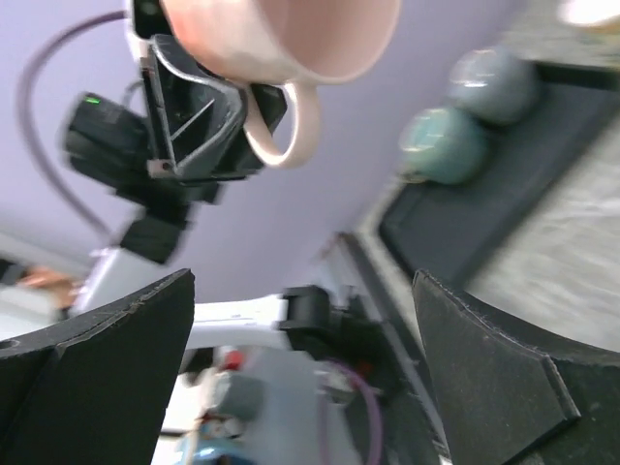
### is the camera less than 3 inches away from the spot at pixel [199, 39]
No

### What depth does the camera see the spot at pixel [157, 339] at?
It's roughly 4.5 inches from the lens.

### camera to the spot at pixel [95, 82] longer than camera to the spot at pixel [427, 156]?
Yes

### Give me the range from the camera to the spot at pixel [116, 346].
3.6 inches from the camera.

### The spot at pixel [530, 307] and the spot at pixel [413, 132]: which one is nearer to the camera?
the spot at pixel [530, 307]

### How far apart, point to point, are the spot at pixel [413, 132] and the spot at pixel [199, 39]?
Looks like 18.3 inches.

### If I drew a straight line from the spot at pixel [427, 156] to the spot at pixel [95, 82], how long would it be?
Best guess: 21.8 inches.

